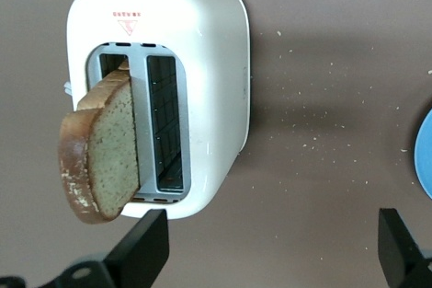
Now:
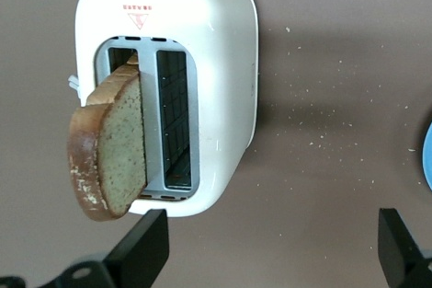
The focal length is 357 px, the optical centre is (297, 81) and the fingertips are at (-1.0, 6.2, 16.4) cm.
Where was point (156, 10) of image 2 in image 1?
[145, 17]
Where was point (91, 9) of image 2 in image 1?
[82, 16]
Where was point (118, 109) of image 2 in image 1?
[108, 113]
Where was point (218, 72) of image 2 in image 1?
[207, 76]
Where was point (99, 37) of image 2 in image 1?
[90, 43]
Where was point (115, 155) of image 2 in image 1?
[106, 159]
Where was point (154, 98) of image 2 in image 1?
[145, 103]
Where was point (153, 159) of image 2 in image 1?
[146, 162]
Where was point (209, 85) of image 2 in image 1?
[198, 89]
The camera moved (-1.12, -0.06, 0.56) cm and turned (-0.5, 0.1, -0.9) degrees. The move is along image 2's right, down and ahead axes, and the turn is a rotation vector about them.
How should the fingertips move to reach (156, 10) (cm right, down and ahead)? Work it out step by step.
Same point in image 1: (145, 17)
Lens distortion: small
Without the rotation = (145, 17) rotated by (0.5, -0.1, 0.9) degrees = (145, 11)
Parallax in x = 145 - 156 = -11 px
Pixels from centre = 145 - 297 = -152 px
Depth = (focal length * move right - pixels from centre * move ahead) / parallax = (357 * (-1.12) - (-152) * 0.56) / (-11) = (-399.84 - (-85.12)) / (-11) = -314.72 / (-11) = 28.6 cm
Right of the camera = (x - centre x) * depth / focal length = (156 - 297) * 28.6 / 357 = -11.3 cm
Down from the camera = (y - centre y) * depth / focal length = (10 - 81) * 28.6 / 357 = -5.7 cm
Offset = (right, down, depth) - fingertips = (-11.3, -5.7, 28.6) - (-1.0, 6.2, 16.4) = (-10.3, -11.9, 12.2) cm
Would closing now pinch that exact spot? no
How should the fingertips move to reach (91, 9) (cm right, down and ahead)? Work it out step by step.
Same point in image 1: (82, 16)
Lens distortion: small
Without the rotation = (82, 16) rotated by (0.5, -0.1, 0.9) degrees = (82, 9)
Parallax in x = 82 - 91 = -9 px, too small to triangulate
Depth ~ 28.3 cm
Right of the camera ~ -16.5 cm
Down from the camera ~ -5.7 cm
Offset = (right, down, depth) - fingertips = (-16.5, -5.7, 28.3) - (-1.0, 6.2, 16.4) = (-15.5, -11.9, 11.9) cm
Would closing now pinch that exact spot? no
